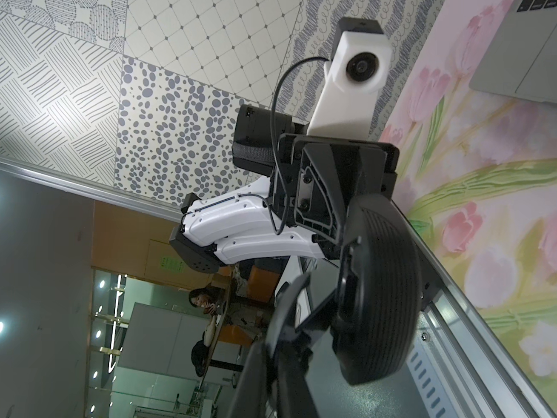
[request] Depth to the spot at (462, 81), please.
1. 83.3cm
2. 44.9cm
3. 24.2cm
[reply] 2. 44.9cm
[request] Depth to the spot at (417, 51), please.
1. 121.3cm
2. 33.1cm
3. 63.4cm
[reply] 3. 63.4cm
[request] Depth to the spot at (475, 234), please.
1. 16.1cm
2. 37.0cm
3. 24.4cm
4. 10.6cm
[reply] 2. 37.0cm
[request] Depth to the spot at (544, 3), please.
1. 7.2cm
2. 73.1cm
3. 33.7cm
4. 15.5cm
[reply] 3. 33.7cm
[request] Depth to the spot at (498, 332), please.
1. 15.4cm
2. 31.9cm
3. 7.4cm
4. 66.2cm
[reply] 2. 31.9cm
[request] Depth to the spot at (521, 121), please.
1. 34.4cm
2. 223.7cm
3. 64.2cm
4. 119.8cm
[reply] 1. 34.4cm
